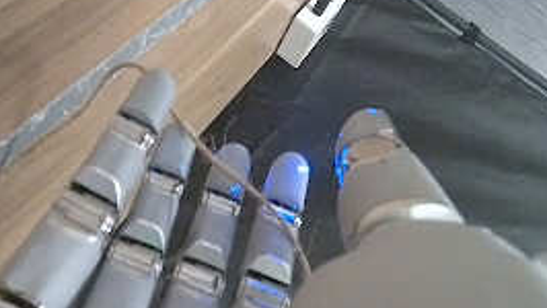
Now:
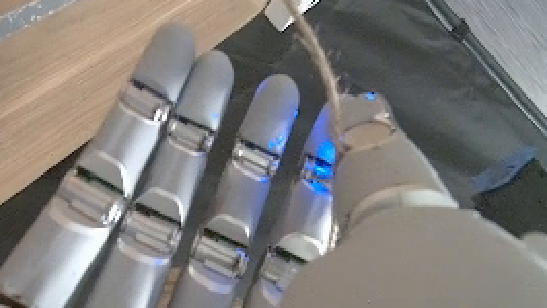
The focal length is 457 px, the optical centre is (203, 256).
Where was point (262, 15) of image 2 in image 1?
[275, 56]
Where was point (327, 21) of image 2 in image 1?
[338, 49]
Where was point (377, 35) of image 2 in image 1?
[390, 54]
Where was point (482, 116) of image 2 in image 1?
[513, 112]
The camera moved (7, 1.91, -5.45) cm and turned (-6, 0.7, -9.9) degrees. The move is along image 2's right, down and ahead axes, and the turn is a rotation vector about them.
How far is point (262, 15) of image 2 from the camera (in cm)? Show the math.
Same point in image 1: (275, 56)
Lens distortion: small, but non-square pixels can throw off triangulation
Estimated depth ≈ 80.0 cm
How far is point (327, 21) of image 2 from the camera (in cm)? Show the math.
Same point in image 1: (338, 49)
Lens distortion: small, but non-square pixels can throw off triangulation
Estimated depth ≈ 86.1 cm
